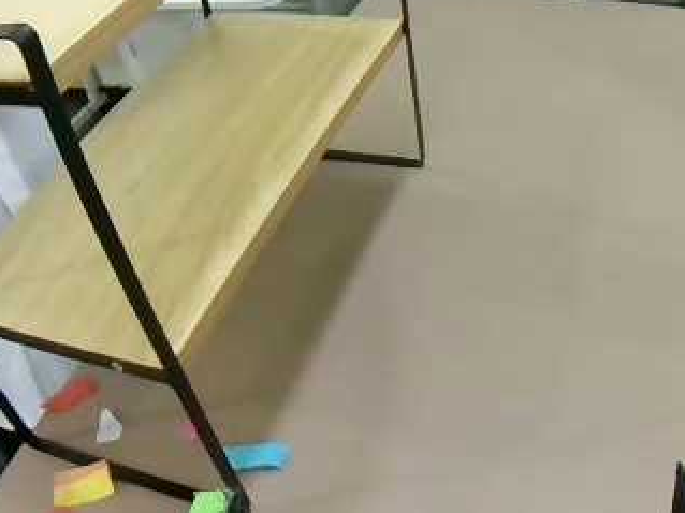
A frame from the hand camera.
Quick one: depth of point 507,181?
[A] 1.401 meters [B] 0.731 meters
B
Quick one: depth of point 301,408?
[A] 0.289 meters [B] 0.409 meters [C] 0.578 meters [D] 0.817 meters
C
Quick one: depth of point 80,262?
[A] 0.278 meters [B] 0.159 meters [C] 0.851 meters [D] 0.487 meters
D
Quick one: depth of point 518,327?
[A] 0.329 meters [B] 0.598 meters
B
